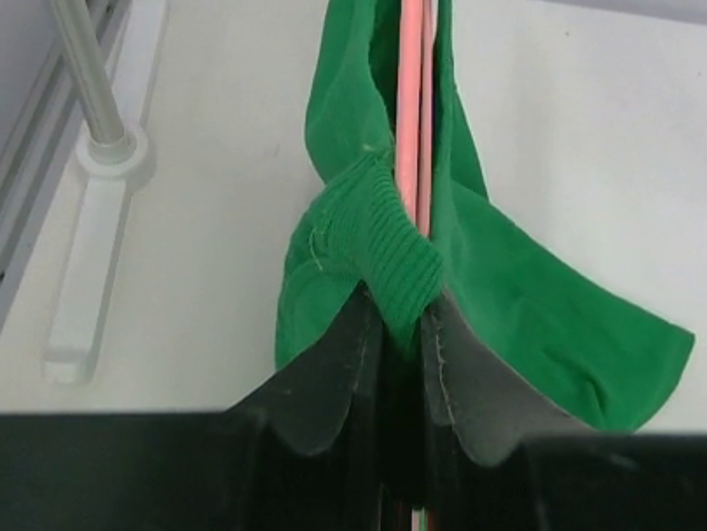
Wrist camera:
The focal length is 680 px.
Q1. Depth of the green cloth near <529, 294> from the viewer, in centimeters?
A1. Maybe 52 cm.

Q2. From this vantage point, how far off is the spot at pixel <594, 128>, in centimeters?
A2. Roughly 62 cm from the viewpoint.

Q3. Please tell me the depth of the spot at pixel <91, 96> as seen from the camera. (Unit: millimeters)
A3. It's 478 mm away.

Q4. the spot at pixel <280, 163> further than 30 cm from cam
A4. Yes.

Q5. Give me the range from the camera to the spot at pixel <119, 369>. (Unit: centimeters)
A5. Roughly 50 cm.

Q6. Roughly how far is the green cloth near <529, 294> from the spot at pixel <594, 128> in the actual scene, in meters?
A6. 0.20 m

